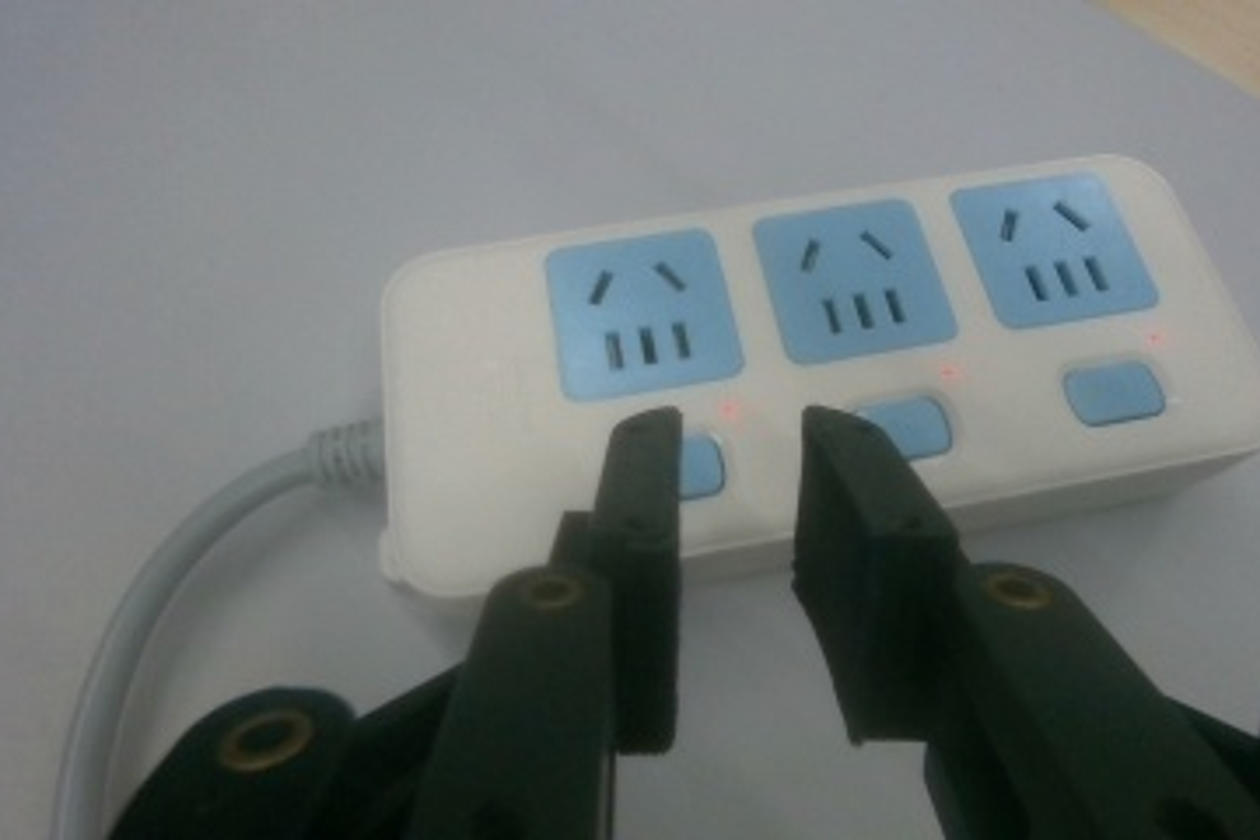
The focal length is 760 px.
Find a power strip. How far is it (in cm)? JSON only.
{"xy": [992, 306], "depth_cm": 14.7}
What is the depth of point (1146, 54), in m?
0.22
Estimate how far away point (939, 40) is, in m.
0.22
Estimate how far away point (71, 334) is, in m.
0.18
